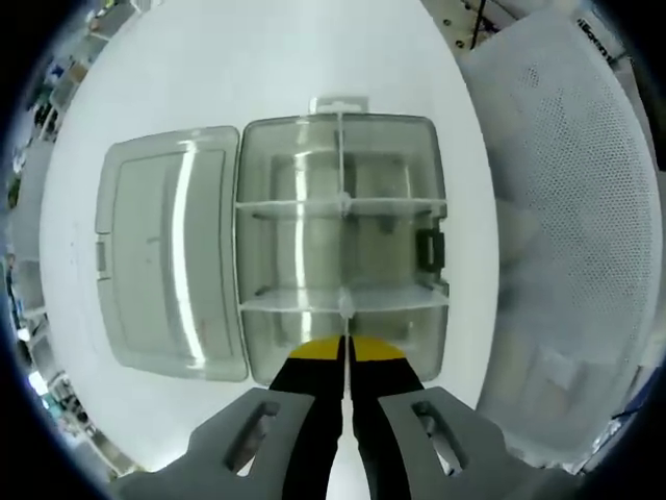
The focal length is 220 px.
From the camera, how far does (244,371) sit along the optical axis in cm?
11.3

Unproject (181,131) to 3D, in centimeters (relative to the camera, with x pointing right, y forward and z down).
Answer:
(-10.8, 10.6, -7.3)

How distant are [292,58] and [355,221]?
0.587 feet

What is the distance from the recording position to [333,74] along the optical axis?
0.162 meters

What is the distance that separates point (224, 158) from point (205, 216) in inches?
1.52

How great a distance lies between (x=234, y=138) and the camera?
0.117m

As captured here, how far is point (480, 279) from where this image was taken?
0.526 feet

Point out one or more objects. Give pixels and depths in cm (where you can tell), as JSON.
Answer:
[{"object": "clear plastic compartment box", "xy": [341, 245]}, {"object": "thin clear divider", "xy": [343, 302]}, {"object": "white worktop", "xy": [271, 73], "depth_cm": 16.2}]

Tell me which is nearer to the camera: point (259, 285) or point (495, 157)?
point (259, 285)

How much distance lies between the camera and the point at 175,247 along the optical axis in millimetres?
112

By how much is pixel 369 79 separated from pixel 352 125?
9.0 centimetres

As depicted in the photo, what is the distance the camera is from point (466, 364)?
15.8cm

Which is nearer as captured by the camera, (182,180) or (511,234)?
(182,180)

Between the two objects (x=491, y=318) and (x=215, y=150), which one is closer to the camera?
(x=215, y=150)

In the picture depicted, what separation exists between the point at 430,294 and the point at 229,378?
0.137m

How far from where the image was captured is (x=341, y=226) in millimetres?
158

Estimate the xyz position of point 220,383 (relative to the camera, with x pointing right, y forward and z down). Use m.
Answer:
(-0.116, 0.155, 0.136)

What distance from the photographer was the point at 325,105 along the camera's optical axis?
0.116 metres
